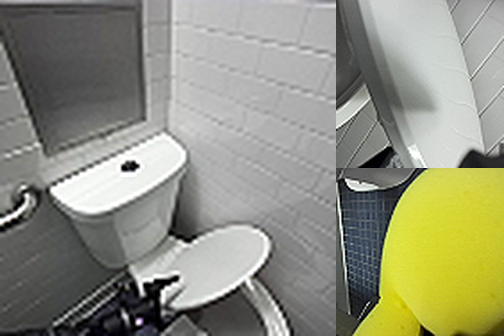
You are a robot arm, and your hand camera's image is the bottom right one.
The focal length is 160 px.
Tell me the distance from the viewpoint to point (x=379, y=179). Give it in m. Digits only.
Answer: 0.608
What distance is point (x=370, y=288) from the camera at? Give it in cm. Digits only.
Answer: 96.5
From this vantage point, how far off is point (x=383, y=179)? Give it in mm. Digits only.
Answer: 614
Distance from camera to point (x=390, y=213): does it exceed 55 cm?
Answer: Yep.
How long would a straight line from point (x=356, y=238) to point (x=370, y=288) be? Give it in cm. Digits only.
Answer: 32.7
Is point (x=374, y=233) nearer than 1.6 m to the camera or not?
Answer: Yep.
